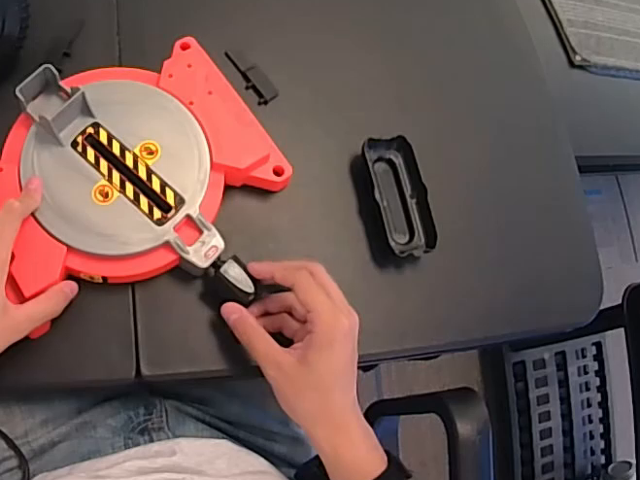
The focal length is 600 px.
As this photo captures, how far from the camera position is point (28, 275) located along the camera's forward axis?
393 mm

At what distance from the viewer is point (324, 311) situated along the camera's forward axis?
41.3cm

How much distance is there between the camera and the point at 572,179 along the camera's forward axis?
62.5 centimetres

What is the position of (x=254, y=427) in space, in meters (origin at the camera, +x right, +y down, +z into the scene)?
(-0.052, 0.164, 0.507)

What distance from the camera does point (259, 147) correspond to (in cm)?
48.1

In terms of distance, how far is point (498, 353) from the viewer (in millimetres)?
1187

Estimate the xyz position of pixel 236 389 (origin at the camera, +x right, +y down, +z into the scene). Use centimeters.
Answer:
(-6.9, 13.0, 51.2)

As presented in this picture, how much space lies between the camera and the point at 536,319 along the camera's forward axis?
1.820ft

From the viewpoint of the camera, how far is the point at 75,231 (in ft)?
1.354

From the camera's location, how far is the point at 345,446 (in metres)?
0.414

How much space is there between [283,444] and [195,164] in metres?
0.253

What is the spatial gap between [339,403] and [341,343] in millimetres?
43

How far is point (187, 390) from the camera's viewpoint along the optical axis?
533 millimetres

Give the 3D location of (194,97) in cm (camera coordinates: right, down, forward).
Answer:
(-9.8, -11.5, 46.5)

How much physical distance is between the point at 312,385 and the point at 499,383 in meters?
0.890
